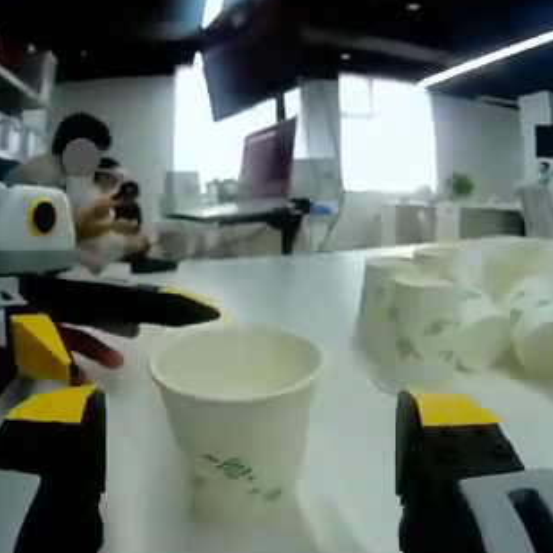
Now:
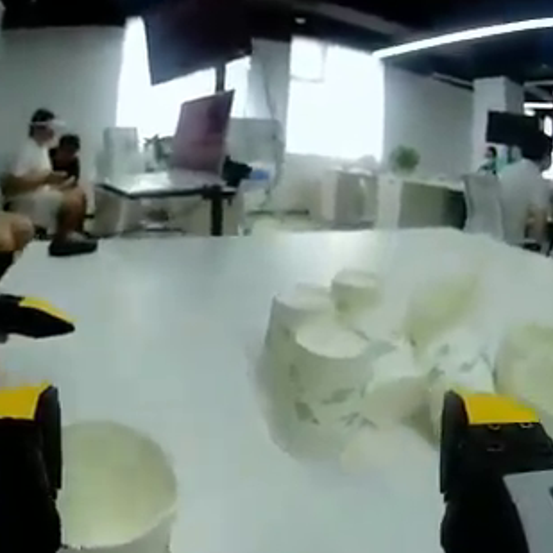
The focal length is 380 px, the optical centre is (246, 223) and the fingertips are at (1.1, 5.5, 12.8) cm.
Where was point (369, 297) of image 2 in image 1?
[447, 262]
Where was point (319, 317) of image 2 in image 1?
[407, 271]
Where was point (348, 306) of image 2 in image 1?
[429, 269]
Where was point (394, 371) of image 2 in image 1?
[481, 312]
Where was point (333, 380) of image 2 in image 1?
[430, 312]
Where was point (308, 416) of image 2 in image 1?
[410, 351]
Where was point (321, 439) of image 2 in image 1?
[423, 372]
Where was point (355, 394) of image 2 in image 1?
[450, 327]
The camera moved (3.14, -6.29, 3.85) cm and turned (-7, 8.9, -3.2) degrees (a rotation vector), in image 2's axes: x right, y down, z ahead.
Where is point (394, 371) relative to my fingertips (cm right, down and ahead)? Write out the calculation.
In image 1: (481, 312)
Lens distortion: large, but it has little effect on this depth
Corrected for the turn = (481, 312) rotated by (7, -8.9, 3.2) degrees = (399, 269)
Disparity in y = 269 - 371 = -102 px
Pixels from centre = 269 - 223 = 46 px
Depth = (focal length * move down - pixels from centre * move ahead) / disparity = (380 * (-6.29) - 46 * 3.85) / (-102) = (-2390.2 - 177.1) / (-102) = -2567.3 / (-102) = 25.2 cm
Right of the camera: about 11.0 cm
Down from the camera: about 11.1 cm
From the fingertips = (right, down, depth) - fingertips = (11.0, 11.1, 25.2) - (1.1, 5.5, 12.8) = (9.9, 5.6, 12.4) cm
Would closing now pinch that exact spot? no
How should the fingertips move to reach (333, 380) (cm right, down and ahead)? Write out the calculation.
In image 1: (430, 312)
Lens distortion: large, but it has little effect on this depth
Corrected for the turn = (430, 312) rotated by (7, -8.9, 3.2) degrees = (355, 268)
Disparity in y = 268 - 380 = -112 px
Pixels from centre = 268 - 223 = 45 px
Depth = (focal length * move down - pixels from centre * move ahead) / disparity = (380 * (-6.29) - 45 * 3.85) / (-112) = (-2390.2 - 173.25) / (-112) = -2563.45 / (-112) = 22.9 cm
Right of the camera: about 5.7 cm
Down from the camera: about 10.3 cm
From the fingertips = (right, down, depth) - fingertips = (5.7, 10.3, 22.9) - (1.1, 5.5, 12.8) = (4.6, 4.8, 10.1) cm
Would closing now pinch that exact spot? no
